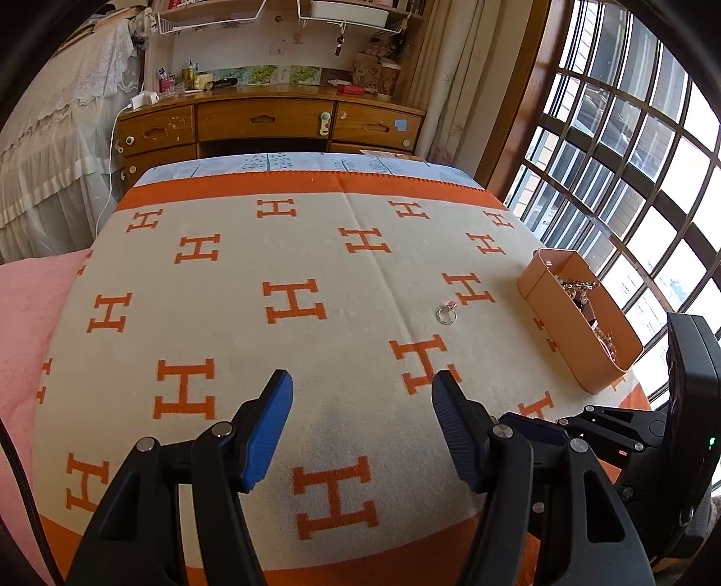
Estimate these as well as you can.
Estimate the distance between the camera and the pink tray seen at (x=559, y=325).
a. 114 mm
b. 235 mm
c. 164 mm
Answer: b
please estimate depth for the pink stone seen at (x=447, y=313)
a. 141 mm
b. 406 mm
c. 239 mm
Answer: c
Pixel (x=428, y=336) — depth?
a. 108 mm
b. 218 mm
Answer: b
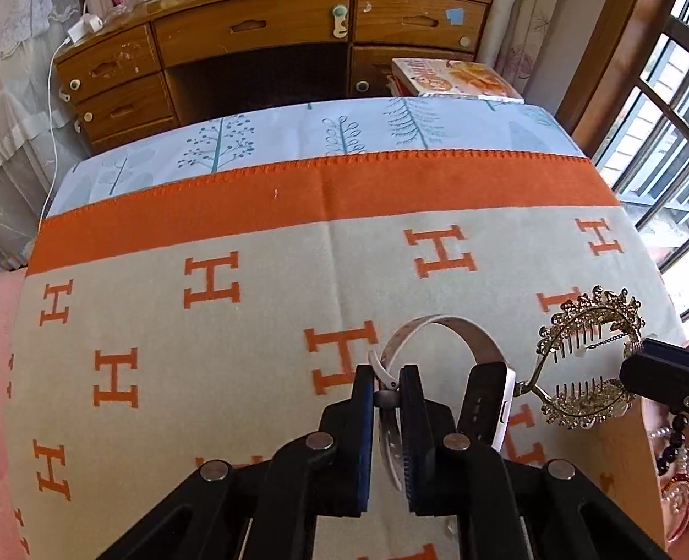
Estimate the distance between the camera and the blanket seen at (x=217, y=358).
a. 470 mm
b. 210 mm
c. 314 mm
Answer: b
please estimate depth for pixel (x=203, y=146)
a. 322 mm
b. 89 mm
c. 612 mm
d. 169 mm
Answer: a
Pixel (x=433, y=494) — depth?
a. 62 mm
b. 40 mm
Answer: a
